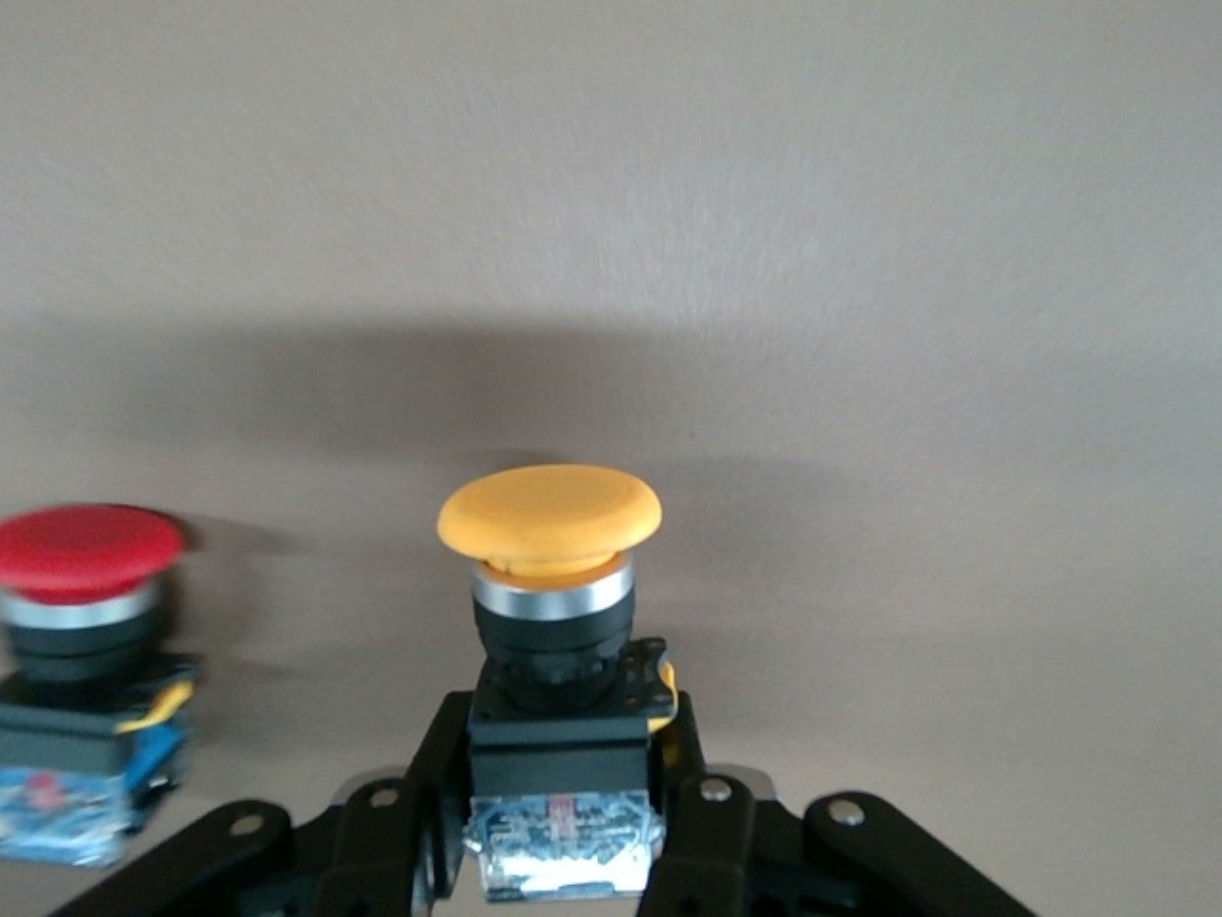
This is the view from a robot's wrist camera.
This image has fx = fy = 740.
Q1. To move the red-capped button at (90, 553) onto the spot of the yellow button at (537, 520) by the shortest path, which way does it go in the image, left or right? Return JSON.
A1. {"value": "right"}

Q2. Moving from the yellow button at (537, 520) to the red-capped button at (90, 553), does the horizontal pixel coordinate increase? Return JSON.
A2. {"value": "no"}

